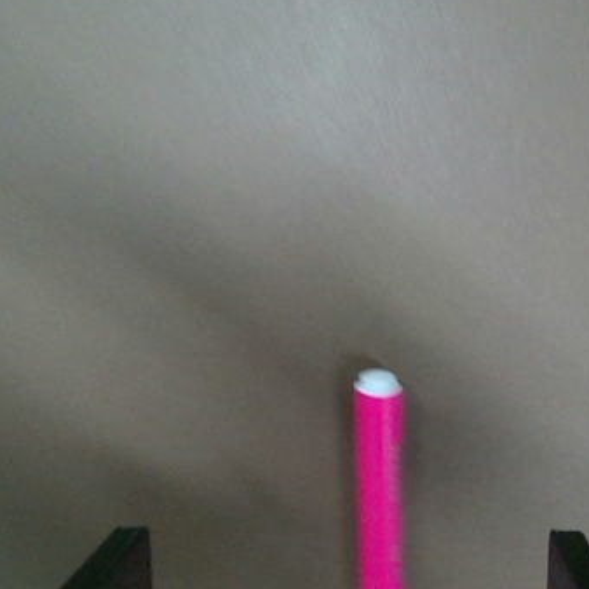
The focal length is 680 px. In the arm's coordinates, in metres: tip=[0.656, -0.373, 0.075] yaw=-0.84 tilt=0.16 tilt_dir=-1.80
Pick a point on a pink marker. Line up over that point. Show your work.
Pink marker: pixel (379, 394)
Going straight down, the gripper lands at: (345, 422)
Error right in the picture: about 0.010 m
Error up in the picture: about 0.018 m
Picture right, in the arm's axes = (cos(yaw), sin(yaw)) = (cos(-0.84), sin(-0.84)) = (0.667, -0.745)
Picture up, in the arm's axes = (-sin(yaw), cos(yaw)) = (0.745, 0.667)
Move = error right * picture right + error up * picture up = 0.010 * (0.667, -0.745) + 0.018 * (0.745, 0.667) = (0.020, 0.005) m
Goal = tip + move = (0.656, -0.373) + (0.020, 0.005) = (0.676, -0.368) m
Length of the move = sqrt(0.020^2 + 0.005^2) = 0.021 m
Lined up already (within 0.02 m)? 0.021 >= 0.02, so no
